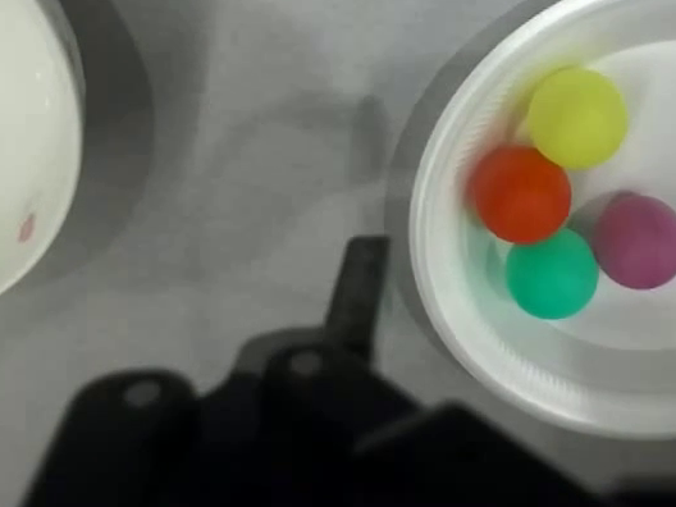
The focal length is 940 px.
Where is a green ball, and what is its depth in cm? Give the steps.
Position in the image: (551, 275)
Opposite edges: (509, 294), (594, 262)
Apparent size = sqrt((594 - 509)**2 + (294 - 262)**2) = 91 px
Physical size ~ 3.8 cm
Distance from the camera = focal length * physical size / apparent size = 940 * 3.8 / 91 = 39.3 cm
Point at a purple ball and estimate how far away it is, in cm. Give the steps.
Position in the image: (643, 241)
Opposite edges: (621, 284), (658, 199)
Apparent size = sqrt((658 - 621)**2 + (284 - 199)**2) = 93 px
Physical size ~ 3.8 cm
Distance from the camera = focal length * physical size / apparent size = 940 * 3.8 / 93 = 38.4 cm
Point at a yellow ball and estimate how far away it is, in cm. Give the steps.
Position in the image: (576, 118)
Opposite edges: (530, 88), (620, 144)
Apparent size = sqrt((620 - 530)**2 + (144 - 88)**2) = 106 px
Physical size ~ 4.2 cm
Distance from the camera = focal length * physical size / apparent size = 940 * 4.2 / 106 = 37.2 cm
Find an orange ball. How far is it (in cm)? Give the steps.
Position in the image: (523, 196)
Opposite edges: (475, 165), (561, 224)
Apparent size = sqrt((561 - 475)**2 + (224 - 165)**2) = 104 px
Physical size ~ 4.3 cm
Distance from the camera = focal length * physical size / apparent size = 940 * 4.3 / 104 = 38.9 cm
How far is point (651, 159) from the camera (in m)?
0.406
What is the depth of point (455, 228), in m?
0.398
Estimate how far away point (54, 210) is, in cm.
31.5
